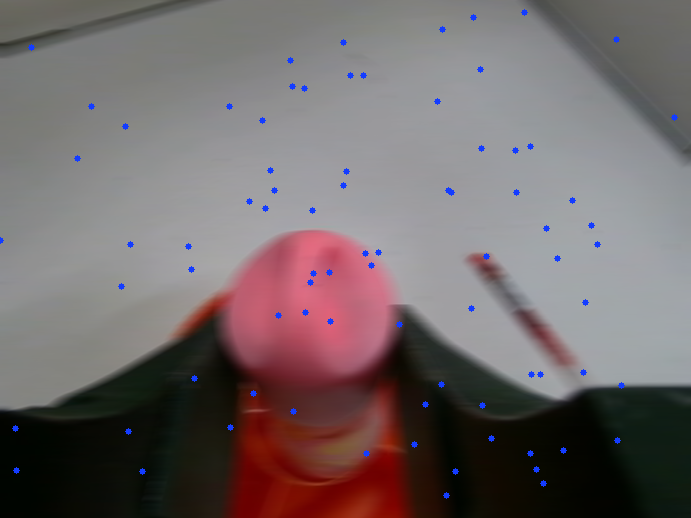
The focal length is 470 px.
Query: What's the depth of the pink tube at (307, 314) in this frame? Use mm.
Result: About 112 mm
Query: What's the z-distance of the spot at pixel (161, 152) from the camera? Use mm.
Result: About 366 mm
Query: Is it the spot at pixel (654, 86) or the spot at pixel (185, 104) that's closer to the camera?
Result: The spot at pixel (185, 104)
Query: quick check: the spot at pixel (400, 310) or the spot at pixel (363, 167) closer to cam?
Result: The spot at pixel (400, 310)
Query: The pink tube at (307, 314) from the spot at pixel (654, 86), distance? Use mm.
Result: About 638 mm
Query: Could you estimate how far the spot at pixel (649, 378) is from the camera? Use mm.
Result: About 387 mm
